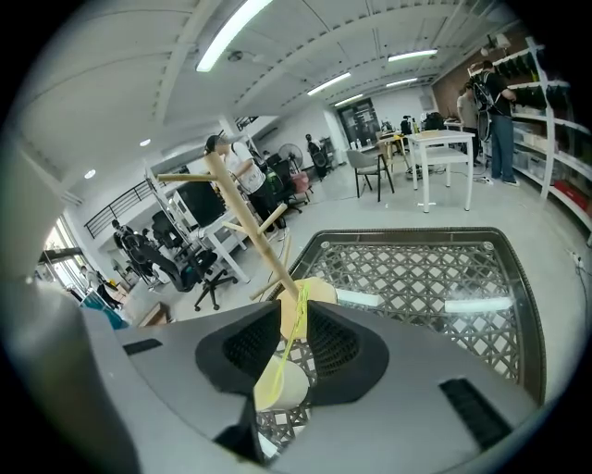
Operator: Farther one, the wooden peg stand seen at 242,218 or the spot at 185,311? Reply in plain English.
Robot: Checking the wooden peg stand seen at 242,218 against the spot at 185,311, the farther from the camera turns out to be the spot at 185,311.
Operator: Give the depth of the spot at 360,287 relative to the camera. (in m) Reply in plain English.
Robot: The distance from the camera to the spot at 360,287 is 0.30 m.
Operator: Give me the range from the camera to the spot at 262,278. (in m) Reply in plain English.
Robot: The camera is separated from the spot at 262,278 by 1.47 m.
